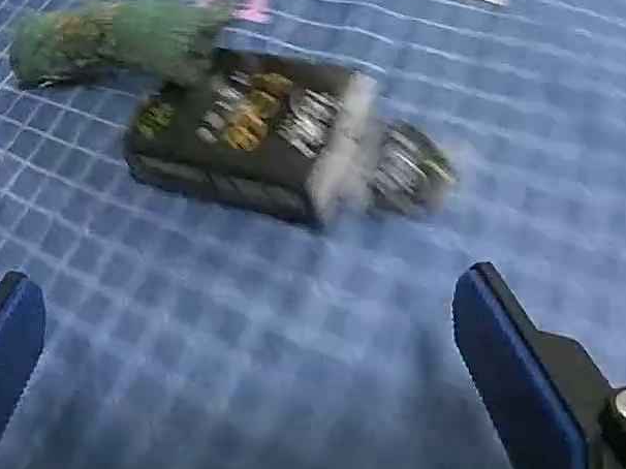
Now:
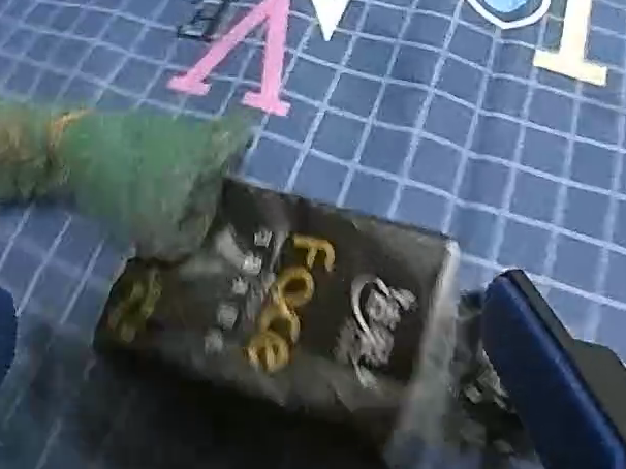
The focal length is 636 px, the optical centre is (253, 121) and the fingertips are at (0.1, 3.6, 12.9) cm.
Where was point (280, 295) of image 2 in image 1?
[250, 97]
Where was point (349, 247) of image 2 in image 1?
[298, 78]
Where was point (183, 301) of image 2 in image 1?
[184, 114]
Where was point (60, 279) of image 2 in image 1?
[99, 127]
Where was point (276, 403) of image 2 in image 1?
[245, 170]
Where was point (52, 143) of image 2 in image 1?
[106, 19]
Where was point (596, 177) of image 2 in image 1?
[491, 58]
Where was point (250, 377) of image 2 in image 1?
[229, 153]
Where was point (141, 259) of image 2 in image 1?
[159, 96]
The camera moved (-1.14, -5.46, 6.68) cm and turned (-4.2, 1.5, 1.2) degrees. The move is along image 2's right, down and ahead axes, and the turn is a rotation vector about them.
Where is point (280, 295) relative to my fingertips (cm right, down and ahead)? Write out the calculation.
In image 1: (250, 97)
Lens distortion: small
Without the rotation = (250, 97) rotated by (4.2, -1.5, -1.2) degrees = (232, 50)
Disparity in y = 50 - 295 = -245 px
Pixels from centre = 50 - 121 = -71 px
Depth = (focal length * move down - pixels from centre * move ahead) / disparity = (636 * (-5.46) - (-71) * 6.68) / (-245) = (-3472.56 - (-474.28)) / (-245) = -2998.28 / (-245) = 12.2 cm
Right of the camera = (x - centre x) * depth / focal length = (280 - 253) * 12.2 / 636 = 0.5 cm
Down from the camera = (y - centre y) * depth / focal length = (295 - 121) * 12.2 / 636 = 3.3 cm
From the fingertips = (right, down, depth) - fingertips = (0.5, 3.3, 12.2) - (0.1, 3.6, 12.9) = (0.4, -0.3, -0.7) cm
If I closed now, would that point be between the fingertips? yes
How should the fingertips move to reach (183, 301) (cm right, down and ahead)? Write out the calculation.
In image 1: (184, 114)
Lens distortion: small
Without the rotation = (184, 114) rotated by (4.2, -1.5, -1.2) degrees = (166, 69)
Disparity in y = 69 - 301 = -232 px
Pixels from centre = 69 - 121 = -52 px
Depth = (focal length * move down - pixels from centre * move ahead) / disparity = (636 * (-5.46) - (-52) * 6.68) / (-232) = (-3472.56 - (-347.36)) / (-232) = -3125.2 / (-232) = 13.5 cm
Right of the camera = (x - centre x) * depth / focal length = (183 - 253) * 13.5 / 636 = -1.5 cm
Down from the camera = (y - centre y) * depth / focal length = (301 - 121) * 13.5 / 636 = 3.8 cm
From the fingertips = (right, down, depth) - fingertips = (-1.5, 3.8, 13.5) - (0.1, 3.6, 12.9) = (-1.6, 0.2, 0.6) cm
If I closed now, would that point be between the fingertips? yes
